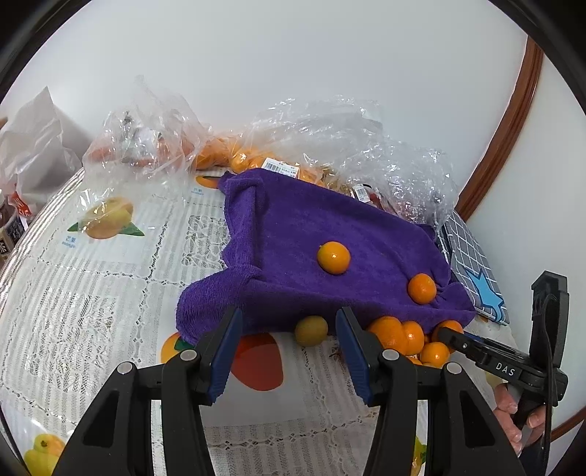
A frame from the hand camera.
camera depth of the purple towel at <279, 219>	27.6 centimeters
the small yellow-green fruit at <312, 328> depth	15.4 centimeters
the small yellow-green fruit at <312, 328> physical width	2.4 centimeters
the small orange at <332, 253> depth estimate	21.9 centimeters
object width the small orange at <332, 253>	3.5 centimeters
